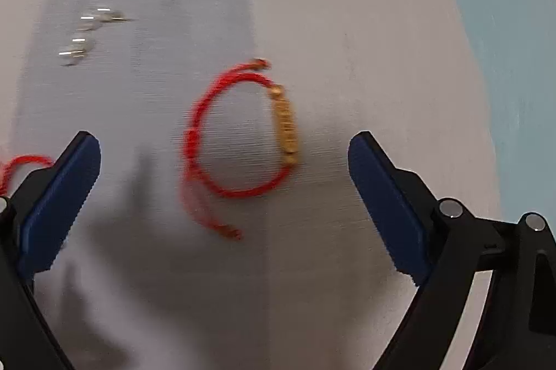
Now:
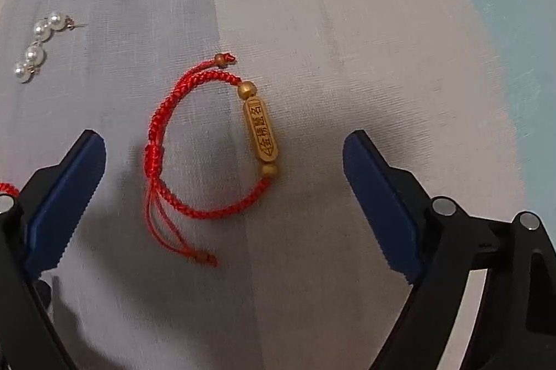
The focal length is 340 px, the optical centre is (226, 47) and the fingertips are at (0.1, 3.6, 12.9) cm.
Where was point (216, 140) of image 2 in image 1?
[247, 132]
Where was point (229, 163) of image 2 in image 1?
[257, 152]
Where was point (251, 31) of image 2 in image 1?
[282, 42]
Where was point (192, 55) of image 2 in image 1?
[230, 58]
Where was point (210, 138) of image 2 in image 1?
[242, 130]
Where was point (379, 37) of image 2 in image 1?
[388, 58]
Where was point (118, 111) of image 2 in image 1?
[160, 100]
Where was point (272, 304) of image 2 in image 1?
[283, 277]
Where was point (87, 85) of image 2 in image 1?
[132, 74]
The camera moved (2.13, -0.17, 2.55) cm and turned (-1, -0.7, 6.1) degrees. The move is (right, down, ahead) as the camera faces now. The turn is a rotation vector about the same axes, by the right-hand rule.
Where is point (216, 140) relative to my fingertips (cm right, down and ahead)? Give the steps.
In image 1: (247, 132)
Lens distortion: small
Without the rotation = (247, 132) rotated by (1, 0.7, -6.1) degrees = (260, 123)
Shift in x = 260 - 216 = 44 px
Pixels from centre = 260 - 226 = 34 px
Depth = (focal length × move right - pixels from centre × move ahead) / shift = (340 × 2.13 - 34 × 2.55) / 44 = (724.2 - 86.7) / 44 = 637.5 / 44 = 14.5 cm
Right of the camera = (x - centre x) × depth / focal length = (216 - 226) × 14.5 / 340 = -0.4 cm
Down from the camera = (y - centre y) × depth / focal length = (140 - 47) × 14.5 / 340 = 4.0 cm
From the fingertips = (right, down, depth) - fingertips = (-0.4, 4.0, 14.5) - (0.1, 3.6, 12.9) = (-0.5, 0.4, 1.6) cm
Would the fingertips close on that exact spot? maybe
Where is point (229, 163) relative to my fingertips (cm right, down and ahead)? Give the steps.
In image 1: (257, 152)
Lens distortion: small
Without the rotation = (257, 152) rotated by (1, 0.7, -6.1) degrees = (272, 142)
Shift in x = 272 - 229 = 43 px
Pixels from centre = 272 - 226 = 46 px
Depth = (focal length × move right - pixels from centre × move ahead) / shift = (340 × 2.13 - 46 × 2.55) / 43 = (724.2 - 117.3) / 43 = 606.9 / 43 = 14.1 cm
Right of the camera ≈ 0.1 cm
Down from the camera ≈ 5.0 cm
From the fingertips = (right, down, depth) - fingertips = (0.1, 5.0, 14.1) - (0.1, 3.6, 12.9) = (0.0, 1.4, 1.2) cm
Would the fingertips close on that exact spot? maybe
